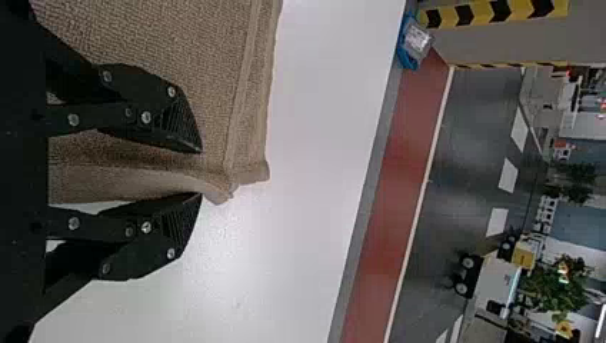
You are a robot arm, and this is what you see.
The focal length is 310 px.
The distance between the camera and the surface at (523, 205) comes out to 9.09 m.
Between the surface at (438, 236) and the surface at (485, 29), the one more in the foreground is the surface at (485, 29).
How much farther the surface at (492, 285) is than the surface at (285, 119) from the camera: 3.89 m.
